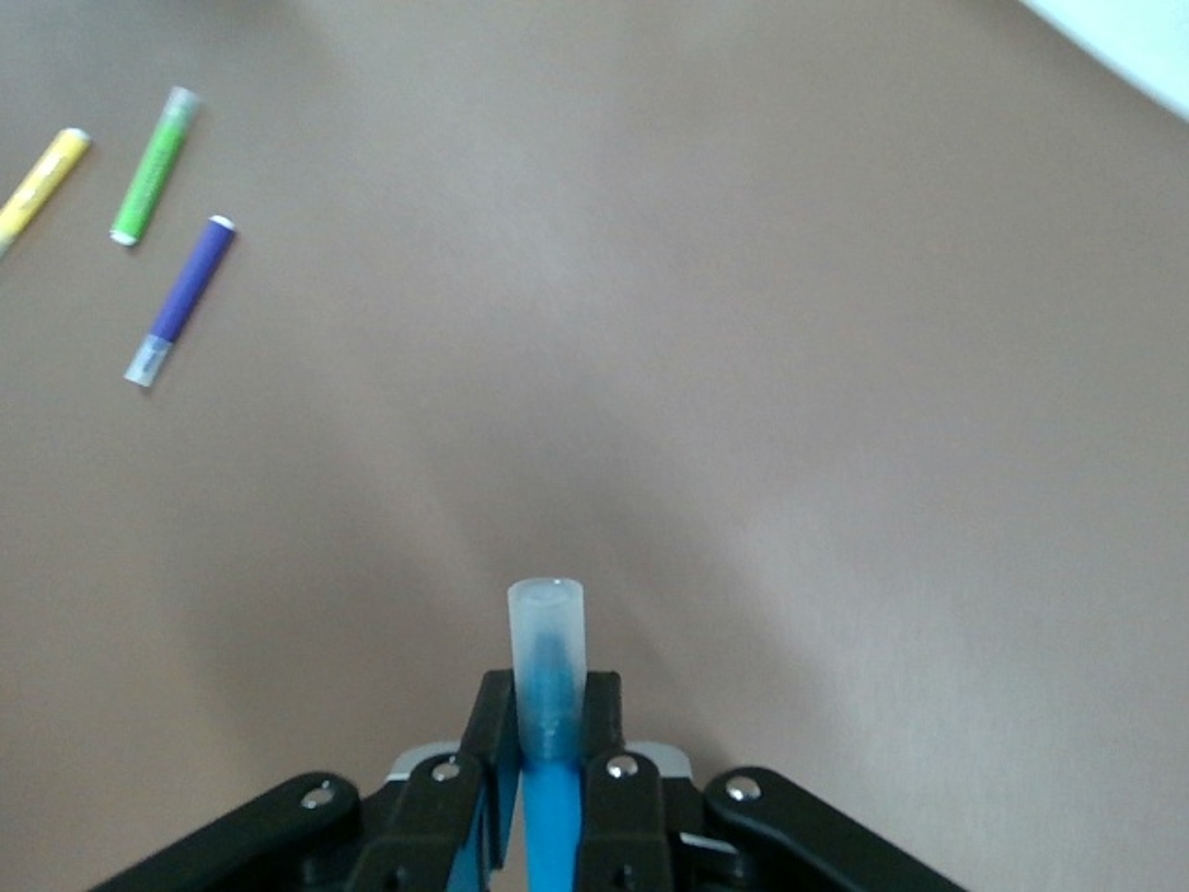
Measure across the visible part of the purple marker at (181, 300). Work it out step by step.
True size ≈ 13.1 cm
Edges: (136, 384), (226, 219)
Size in pixels = √((226 − 136)² + (384 − 219)²) = 188 px
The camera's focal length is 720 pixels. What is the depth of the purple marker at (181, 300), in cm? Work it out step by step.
Distance from the camera = focal length × true size ÷ size in pixels = 720 × 13.1 ÷ 188 = 50.2 cm
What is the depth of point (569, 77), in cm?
48.1
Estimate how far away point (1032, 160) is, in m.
0.390
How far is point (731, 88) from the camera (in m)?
0.448
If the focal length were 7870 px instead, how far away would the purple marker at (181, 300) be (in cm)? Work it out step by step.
Distance from the camera = focal length × true size ÷ size in pixels = 7870 × 13.1 ÷ 188 = 548.4 cm
